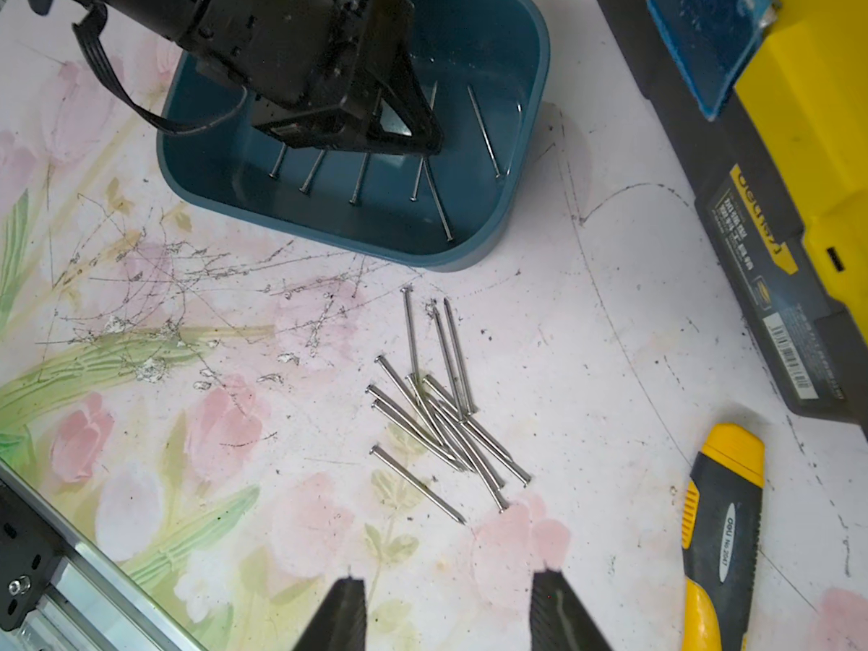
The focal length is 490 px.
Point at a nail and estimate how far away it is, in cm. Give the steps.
Position in the image: (379, 453)
Opposite edges: (372, 447), (465, 524)
Apparent size = √((465 − 372)² + (524 − 447)²) = 121 px
True size ≈ 7.6 cm
Depth = focal length × true size ÷ apparent size = 490 × 7.6 ÷ 121 = 30.8 cm
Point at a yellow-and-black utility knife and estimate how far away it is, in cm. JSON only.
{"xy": [721, 516], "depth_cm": 25.6}
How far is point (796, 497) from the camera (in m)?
0.267
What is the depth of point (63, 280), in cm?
41.2
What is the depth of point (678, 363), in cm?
29.1
